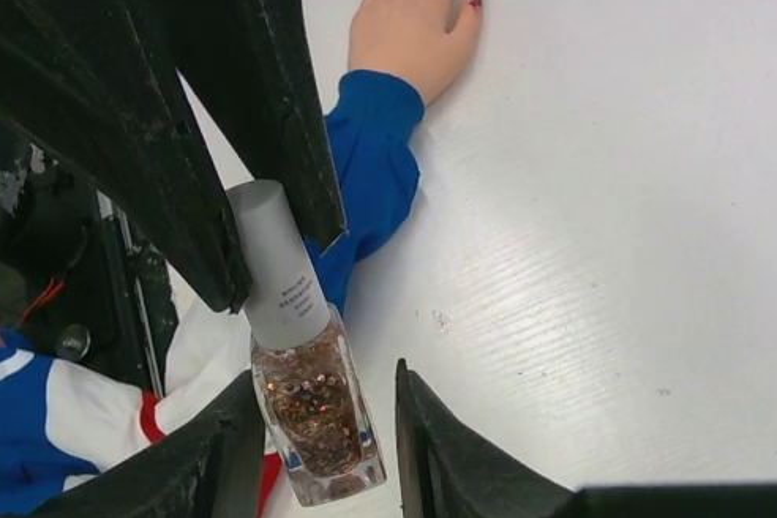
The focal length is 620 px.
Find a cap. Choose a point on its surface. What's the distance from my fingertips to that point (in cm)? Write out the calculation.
Where the fingertips would meet: at (330, 382), depth ≈ 14.9 cm
Cap: at (270, 258), depth ≈ 11.0 cm
Ahead = object depth - fingertip depth = 11.0 - 14.9 = -3.9 cm
Right of the fingertips ≈ -0.9 cm
Down from the fingertips ≈ -2.7 cm
Distance = √(ahead² + right² + down²) = √((-3.9)² + (-0.9)² + (-2.7)²) = 4.8 cm
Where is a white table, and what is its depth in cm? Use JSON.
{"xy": [637, 155], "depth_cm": 37.8}
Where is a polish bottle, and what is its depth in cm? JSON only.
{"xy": [313, 408], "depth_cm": 12.2}
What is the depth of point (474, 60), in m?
0.43
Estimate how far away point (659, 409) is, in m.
0.33
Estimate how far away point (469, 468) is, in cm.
8.7
